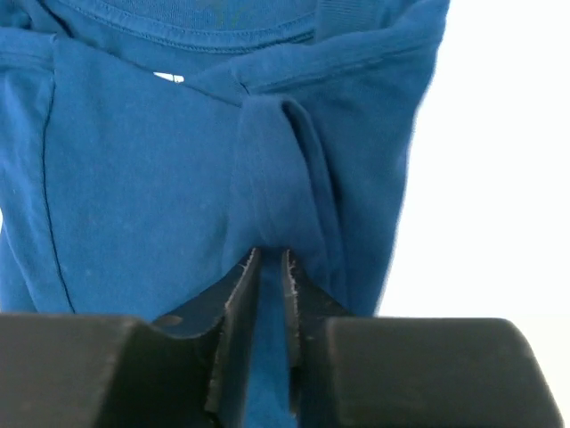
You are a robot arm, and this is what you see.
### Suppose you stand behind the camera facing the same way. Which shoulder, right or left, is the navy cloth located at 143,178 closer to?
Left

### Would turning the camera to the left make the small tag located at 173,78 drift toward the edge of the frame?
No

